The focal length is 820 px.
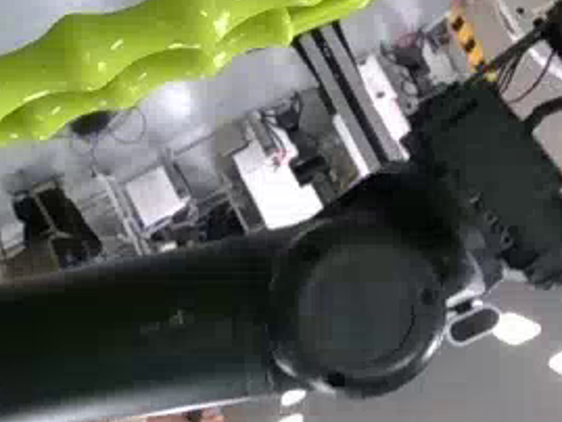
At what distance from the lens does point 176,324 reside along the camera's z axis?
0.338m

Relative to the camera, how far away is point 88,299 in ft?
1.119

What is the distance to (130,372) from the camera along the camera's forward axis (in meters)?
0.336

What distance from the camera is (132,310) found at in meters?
0.339

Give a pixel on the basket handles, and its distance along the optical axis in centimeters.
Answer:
(157, 26), 15.8 centimeters

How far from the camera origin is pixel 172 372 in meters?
0.338

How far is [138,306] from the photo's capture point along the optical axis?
1.115 feet

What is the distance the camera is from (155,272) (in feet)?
1.147
